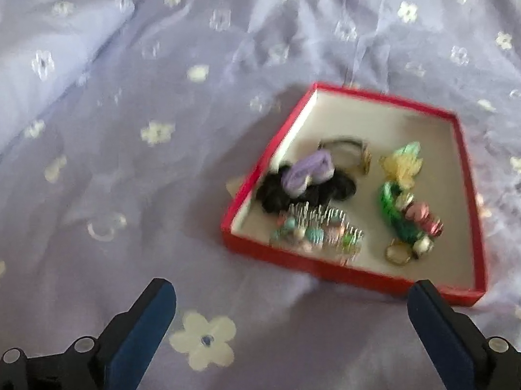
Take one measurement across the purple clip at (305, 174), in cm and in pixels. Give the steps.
Physical size ≈ 5.2 cm
Opposite edges: (282, 188), (331, 160)
Size in pixels = √((331 − 282)² + (188 − 160)²) = 56 px
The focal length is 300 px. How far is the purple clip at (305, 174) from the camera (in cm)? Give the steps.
Distance = focal length × physical size ÷ size in pixels = 300 × 5.2 ÷ 56 = 27.9 cm
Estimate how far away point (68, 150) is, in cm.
30.2
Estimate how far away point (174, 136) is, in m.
0.333
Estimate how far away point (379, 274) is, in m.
0.198
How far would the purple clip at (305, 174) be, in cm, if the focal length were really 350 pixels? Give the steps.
Distance = focal length × physical size ÷ size in pixels = 350 × 5.2 ÷ 56 = 32.5 cm
